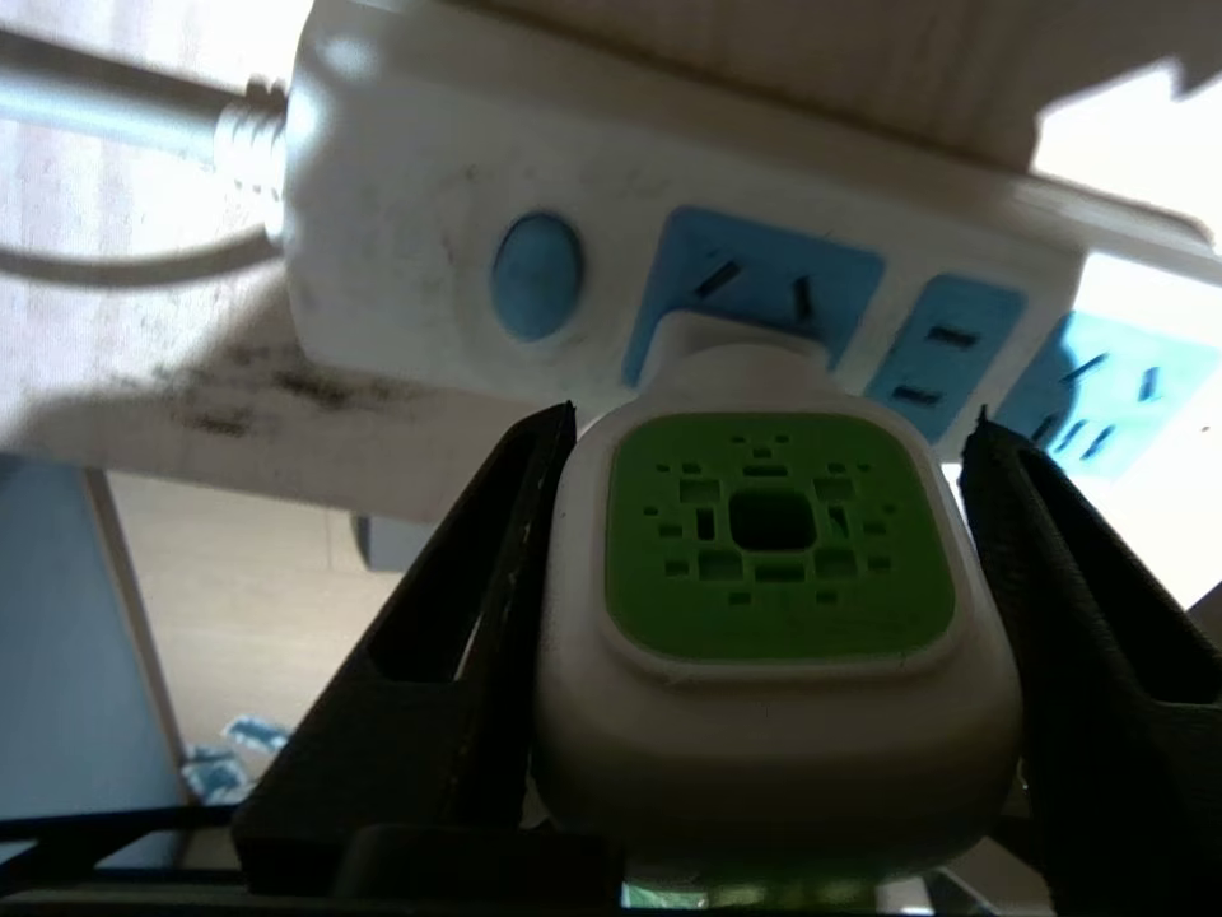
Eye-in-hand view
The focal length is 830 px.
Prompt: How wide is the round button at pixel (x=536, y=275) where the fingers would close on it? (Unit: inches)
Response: Close to 0.6 inches.

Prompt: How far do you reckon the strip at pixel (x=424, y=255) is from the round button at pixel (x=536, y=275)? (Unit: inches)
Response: They're about 0.7 inches apart.

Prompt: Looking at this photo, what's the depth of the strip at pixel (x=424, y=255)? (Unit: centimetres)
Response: Estimated at 12.7 centimetres.

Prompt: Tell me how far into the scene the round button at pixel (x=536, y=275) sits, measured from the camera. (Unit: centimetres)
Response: About 12.9 centimetres.

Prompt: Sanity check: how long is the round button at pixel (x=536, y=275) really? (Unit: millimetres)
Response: Maybe 20 millimetres.

